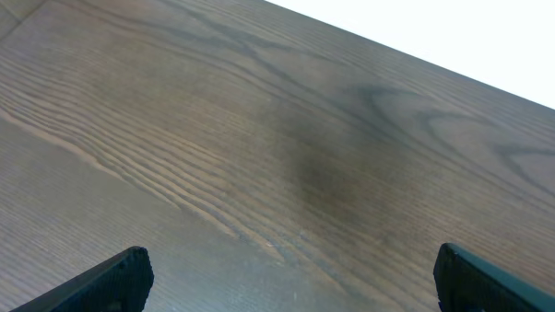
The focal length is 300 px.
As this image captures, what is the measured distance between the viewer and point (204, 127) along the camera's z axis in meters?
0.398

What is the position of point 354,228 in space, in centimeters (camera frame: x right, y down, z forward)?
(9.0, 8.5, 34.8)

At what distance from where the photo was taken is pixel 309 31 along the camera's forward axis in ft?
1.517

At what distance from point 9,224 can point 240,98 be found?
307 millimetres

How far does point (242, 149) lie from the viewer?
38.6 centimetres

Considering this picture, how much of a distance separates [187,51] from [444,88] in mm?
381

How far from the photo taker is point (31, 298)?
0.319m

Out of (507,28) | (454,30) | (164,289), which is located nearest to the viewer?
(164,289)

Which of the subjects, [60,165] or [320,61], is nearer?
[60,165]

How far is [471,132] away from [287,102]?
25.4cm

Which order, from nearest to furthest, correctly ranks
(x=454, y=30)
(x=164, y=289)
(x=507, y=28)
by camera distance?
(x=164, y=289) < (x=507, y=28) < (x=454, y=30)

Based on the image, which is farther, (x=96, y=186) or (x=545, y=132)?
(x=545, y=132)

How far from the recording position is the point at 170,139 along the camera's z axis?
1.284ft

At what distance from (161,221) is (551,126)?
1.740 feet

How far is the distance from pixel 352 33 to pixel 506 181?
0.980 ft

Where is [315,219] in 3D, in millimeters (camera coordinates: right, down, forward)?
(45, 75, 351)

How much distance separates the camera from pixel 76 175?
372 millimetres

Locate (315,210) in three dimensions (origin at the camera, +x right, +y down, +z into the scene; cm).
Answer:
(4.6, 6.5, 35.6)

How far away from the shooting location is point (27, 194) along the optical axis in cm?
36.3

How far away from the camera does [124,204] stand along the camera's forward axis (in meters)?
0.358

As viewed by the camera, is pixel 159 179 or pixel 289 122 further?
pixel 289 122

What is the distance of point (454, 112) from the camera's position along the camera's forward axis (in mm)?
408

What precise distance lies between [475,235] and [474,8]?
269 mm
